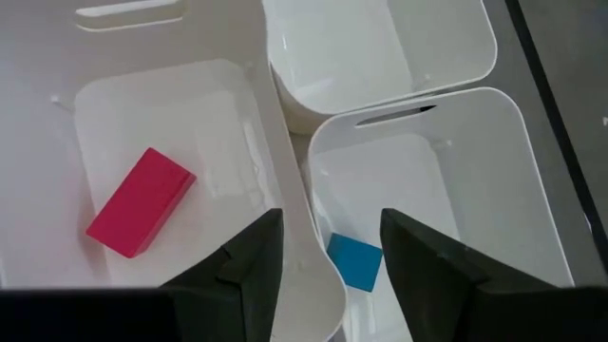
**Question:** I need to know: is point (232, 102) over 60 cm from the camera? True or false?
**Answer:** False

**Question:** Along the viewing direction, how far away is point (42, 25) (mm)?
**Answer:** 157 mm

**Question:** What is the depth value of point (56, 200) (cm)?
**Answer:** 16.8 cm

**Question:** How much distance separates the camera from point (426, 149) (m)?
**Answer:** 0.259 m

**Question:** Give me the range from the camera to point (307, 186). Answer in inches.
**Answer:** 7.0 in

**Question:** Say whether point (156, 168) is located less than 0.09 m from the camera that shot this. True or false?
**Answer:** False

